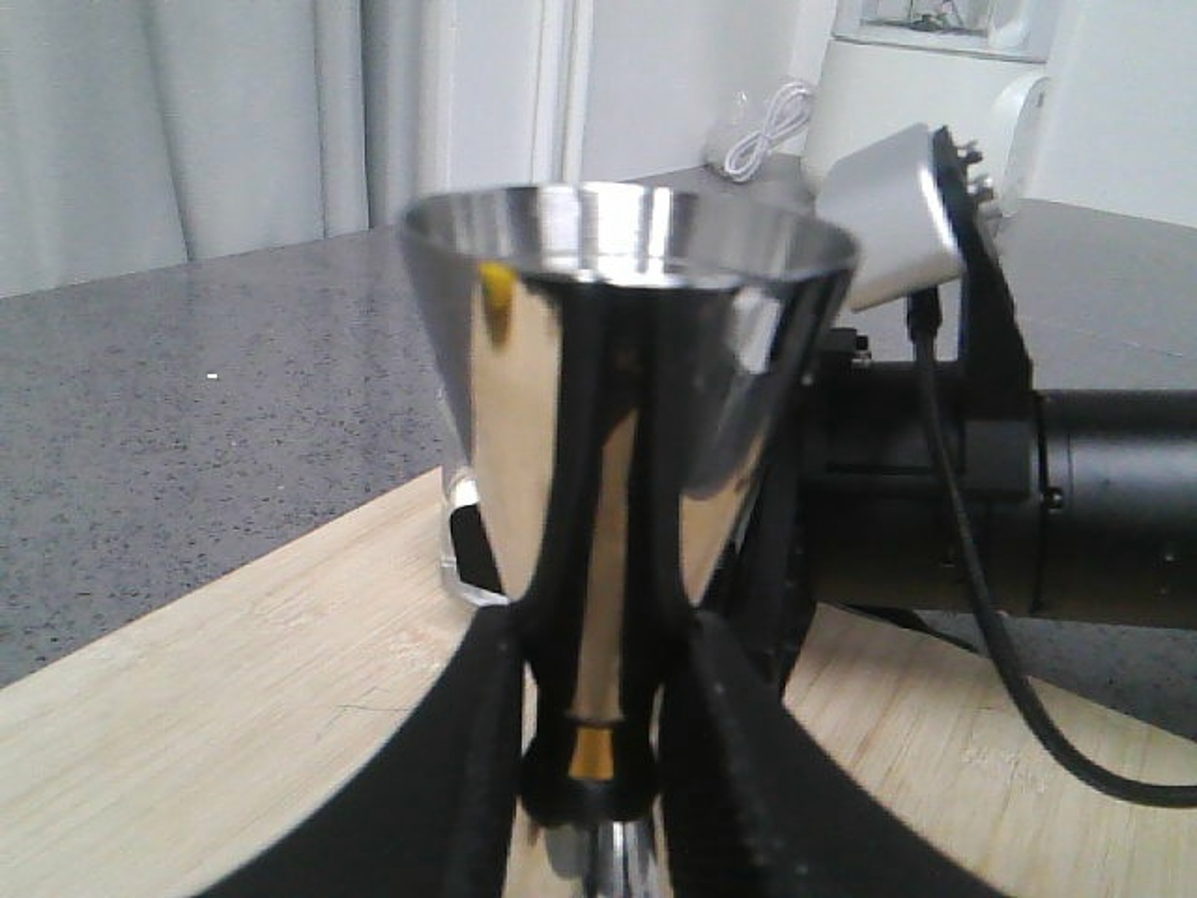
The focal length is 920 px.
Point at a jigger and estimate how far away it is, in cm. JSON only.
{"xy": [625, 332], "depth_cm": 7.2}
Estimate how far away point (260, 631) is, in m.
0.255
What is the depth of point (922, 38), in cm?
87.1
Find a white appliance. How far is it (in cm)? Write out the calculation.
Pixel: (958, 64)
Endpoints: (820, 79), (1043, 107)
Span in the image = √((1043 − 820)² + (107 − 79)²) = 225 px
Actual span ≈ 20.9 cm
Distance from the camera = focal length × actual span / span in the image = 920 × 20.9 / 225 = 85.5 cm
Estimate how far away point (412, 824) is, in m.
0.069
